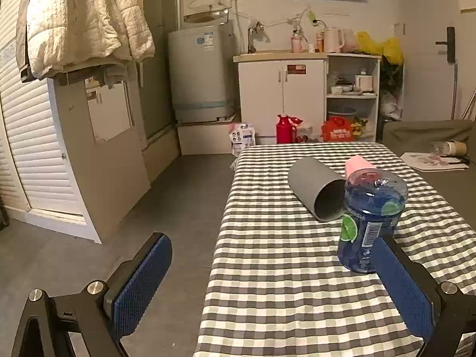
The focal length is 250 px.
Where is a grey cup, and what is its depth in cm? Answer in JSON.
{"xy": [317, 188], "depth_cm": 33.4}
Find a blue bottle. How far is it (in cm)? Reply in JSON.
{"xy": [370, 220], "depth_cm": 22.7}
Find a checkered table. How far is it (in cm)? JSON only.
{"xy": [280, 292], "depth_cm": 24.3}
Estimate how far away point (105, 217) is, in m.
1.037
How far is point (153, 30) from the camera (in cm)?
152.7
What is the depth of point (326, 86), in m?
2.010
